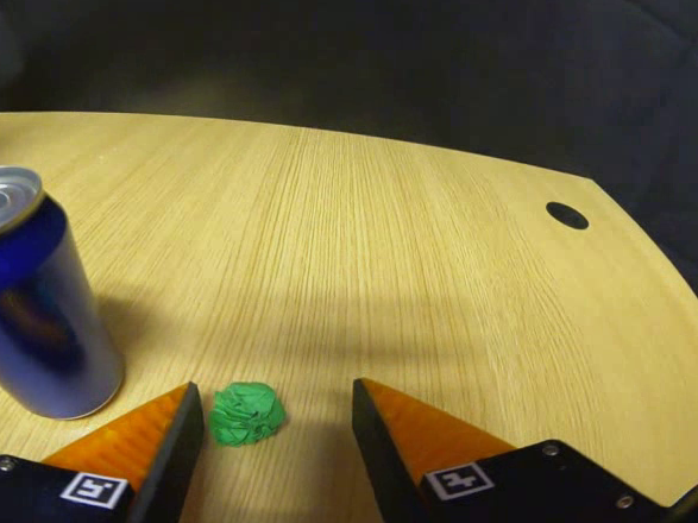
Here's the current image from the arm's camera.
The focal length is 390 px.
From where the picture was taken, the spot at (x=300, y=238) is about 10.6 inches away.
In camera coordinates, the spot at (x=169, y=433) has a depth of 4.0 inches.
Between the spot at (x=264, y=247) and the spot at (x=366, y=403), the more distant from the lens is the spot at (x=264, y=247).
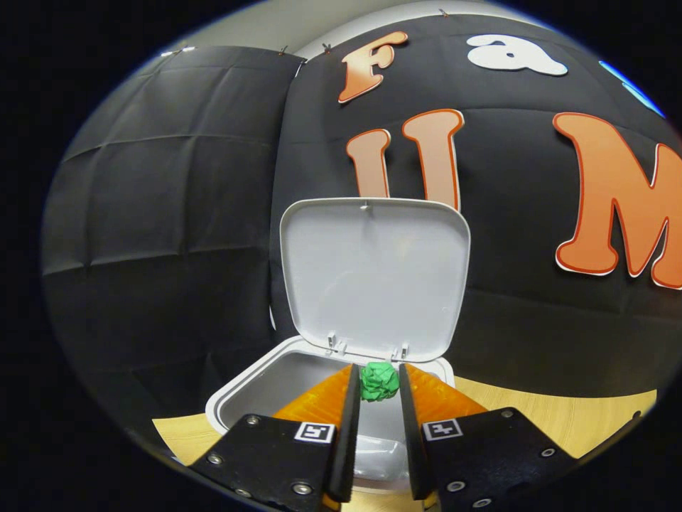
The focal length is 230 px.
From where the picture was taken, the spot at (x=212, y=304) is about 30.7 inches away.
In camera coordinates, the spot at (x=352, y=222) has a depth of 8.9 inches.
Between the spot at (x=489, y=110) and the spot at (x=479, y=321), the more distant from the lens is the spot at (x=479, y=321).
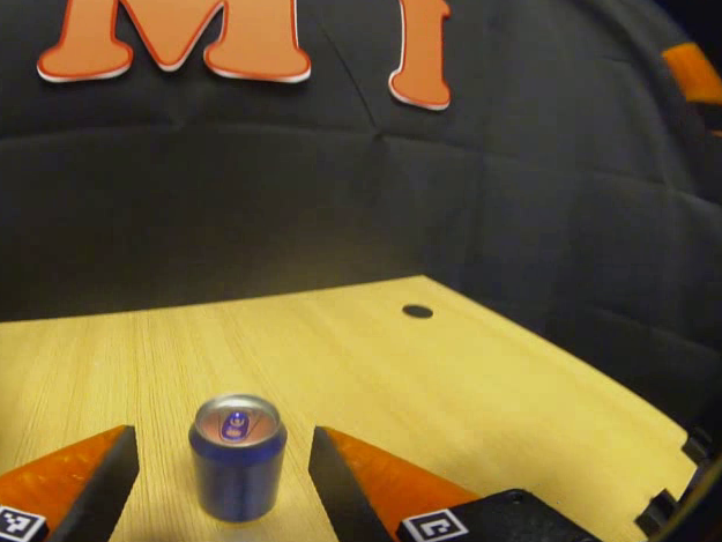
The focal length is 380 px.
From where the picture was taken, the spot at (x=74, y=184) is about 14.5 inches away.
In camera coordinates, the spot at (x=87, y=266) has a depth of 17.0 inches.
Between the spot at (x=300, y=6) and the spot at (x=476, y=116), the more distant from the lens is the spot at (x=476, y=116).
